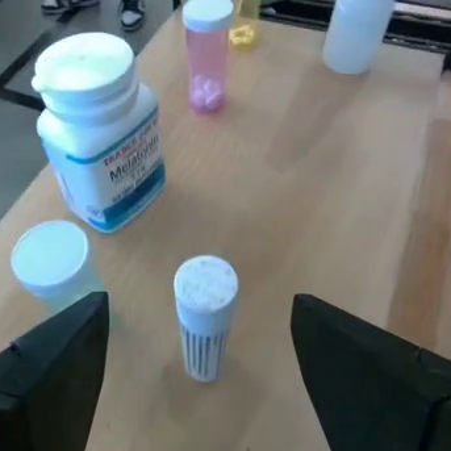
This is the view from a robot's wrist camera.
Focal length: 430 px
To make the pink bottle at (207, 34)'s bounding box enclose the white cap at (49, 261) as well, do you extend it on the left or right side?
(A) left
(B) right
A
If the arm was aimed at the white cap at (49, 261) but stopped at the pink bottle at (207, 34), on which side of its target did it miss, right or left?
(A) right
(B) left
A
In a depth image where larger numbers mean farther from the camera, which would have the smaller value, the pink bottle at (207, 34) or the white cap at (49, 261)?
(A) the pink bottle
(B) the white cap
B
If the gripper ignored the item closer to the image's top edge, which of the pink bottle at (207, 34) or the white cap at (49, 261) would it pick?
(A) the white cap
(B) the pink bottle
A
